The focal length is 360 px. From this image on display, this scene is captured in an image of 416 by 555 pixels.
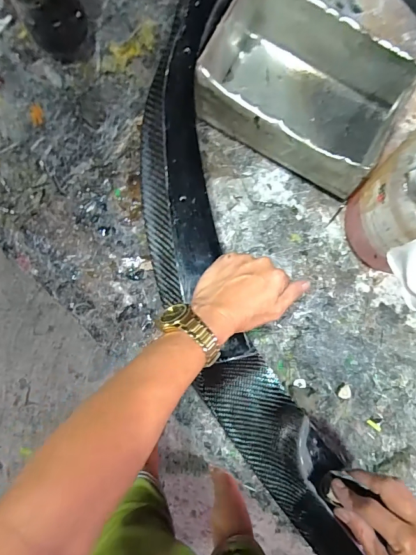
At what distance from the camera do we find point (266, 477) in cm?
40.0

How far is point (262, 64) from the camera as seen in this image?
0.567 m

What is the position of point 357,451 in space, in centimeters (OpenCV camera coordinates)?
(21.8, 25.4, 47.7)

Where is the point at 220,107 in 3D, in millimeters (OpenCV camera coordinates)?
(19, -214, 491)

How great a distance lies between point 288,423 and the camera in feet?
1.267

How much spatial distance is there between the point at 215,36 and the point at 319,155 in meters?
0.183

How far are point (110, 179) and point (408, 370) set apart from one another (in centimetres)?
51.6

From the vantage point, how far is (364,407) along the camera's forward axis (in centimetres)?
48.8

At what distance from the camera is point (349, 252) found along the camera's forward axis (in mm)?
529

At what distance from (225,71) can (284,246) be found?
0.261 metres

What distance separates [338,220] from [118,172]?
0.326 metres

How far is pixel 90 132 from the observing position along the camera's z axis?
56.9 centimetres

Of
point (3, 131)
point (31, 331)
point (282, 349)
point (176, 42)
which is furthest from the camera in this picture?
point (31, 331)

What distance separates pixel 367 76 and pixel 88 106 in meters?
0.401

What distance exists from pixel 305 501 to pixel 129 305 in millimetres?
336

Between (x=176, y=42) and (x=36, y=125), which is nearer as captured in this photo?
(x=176, y=42)

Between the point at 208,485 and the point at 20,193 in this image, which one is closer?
the point at 20,193

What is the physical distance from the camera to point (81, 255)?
0.521 m

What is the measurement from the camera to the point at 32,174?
553 mm

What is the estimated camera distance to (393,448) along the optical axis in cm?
47.4

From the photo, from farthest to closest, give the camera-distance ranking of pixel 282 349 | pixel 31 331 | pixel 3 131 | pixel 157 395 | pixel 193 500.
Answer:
pixel 31 331
pixel 193 500
pixel 3 131
pixel 282 349
pixel 157 395

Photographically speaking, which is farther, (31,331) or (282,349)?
(31,331)

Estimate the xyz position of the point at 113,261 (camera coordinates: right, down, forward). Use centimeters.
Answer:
(-12.8, -1.9, 52.1)
